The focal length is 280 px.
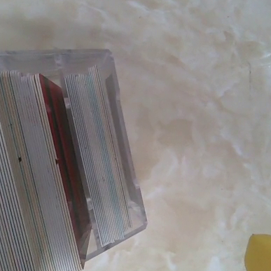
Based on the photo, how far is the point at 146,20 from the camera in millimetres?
221

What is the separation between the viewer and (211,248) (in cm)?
24.5

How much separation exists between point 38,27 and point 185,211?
0.179 metres

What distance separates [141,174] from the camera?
0.212 m

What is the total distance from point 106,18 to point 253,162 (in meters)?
0.192

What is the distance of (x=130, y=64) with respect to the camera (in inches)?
8.32

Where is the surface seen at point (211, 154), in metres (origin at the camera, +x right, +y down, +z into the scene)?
(0.066, 0.017, 0.250)

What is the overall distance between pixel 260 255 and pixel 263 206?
0.712ft

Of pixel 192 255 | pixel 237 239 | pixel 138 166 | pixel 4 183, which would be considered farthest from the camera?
pixel 237 239

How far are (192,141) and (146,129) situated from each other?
0.153 feet

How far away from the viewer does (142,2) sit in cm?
22.0

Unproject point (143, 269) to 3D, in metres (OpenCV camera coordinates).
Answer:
(0.006, 0.103, 0.208)

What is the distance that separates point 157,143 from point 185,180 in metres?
0.041

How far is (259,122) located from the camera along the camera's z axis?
0.286m

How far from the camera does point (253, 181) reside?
0.278m

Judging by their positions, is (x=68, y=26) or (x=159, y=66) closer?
(x=68, y=26)

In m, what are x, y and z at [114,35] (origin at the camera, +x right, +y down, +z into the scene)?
(-0.016, -0.074, 0.205)

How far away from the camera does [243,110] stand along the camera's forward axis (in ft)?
0.901

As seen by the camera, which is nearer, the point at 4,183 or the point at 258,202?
the point at 4,183

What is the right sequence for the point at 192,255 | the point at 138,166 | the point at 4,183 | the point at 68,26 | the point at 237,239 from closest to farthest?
1. the point at 4,183
2. the point at 68,26
3. the point at 138,166
4. the point at 192,255
5. the point at 237,239

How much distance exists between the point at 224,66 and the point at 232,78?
1.5 cm

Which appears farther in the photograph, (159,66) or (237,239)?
(237,239)

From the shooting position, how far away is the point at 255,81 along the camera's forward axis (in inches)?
11.27
